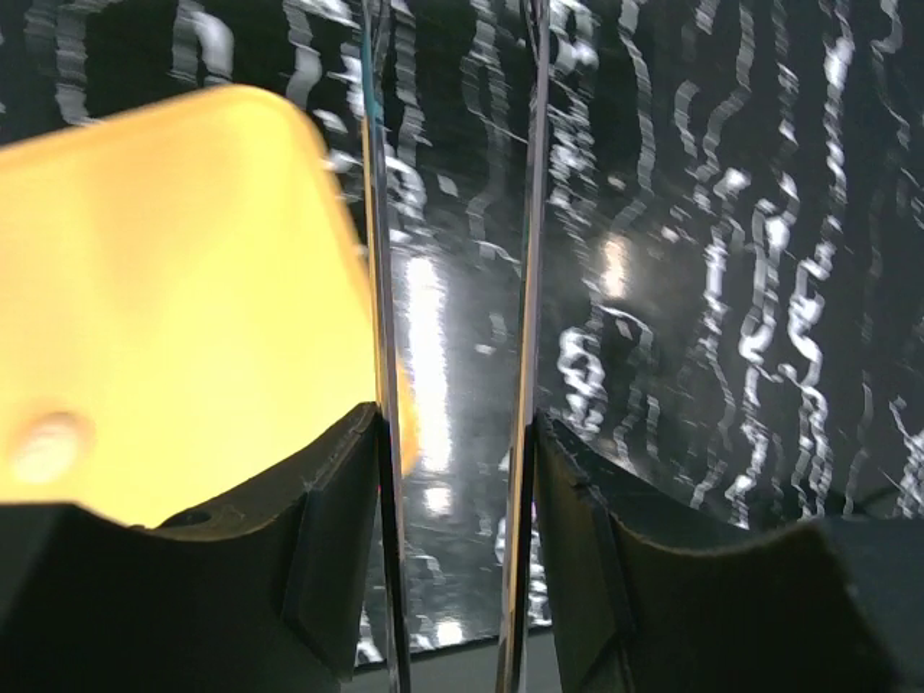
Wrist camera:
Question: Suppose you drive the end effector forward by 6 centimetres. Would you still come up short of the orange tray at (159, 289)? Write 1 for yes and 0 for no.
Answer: 1

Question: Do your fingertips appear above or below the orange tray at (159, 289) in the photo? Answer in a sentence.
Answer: The fingertips appear below the orange tray at (159, 289) in the photo.

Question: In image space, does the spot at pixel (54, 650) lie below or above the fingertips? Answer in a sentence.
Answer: The spot at pixel (54, 650) appears below the fingertips in the image.

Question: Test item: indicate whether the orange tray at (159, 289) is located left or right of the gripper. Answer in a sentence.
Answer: With the gripper as reference, the orange tray at (159, 289) sits to the left.

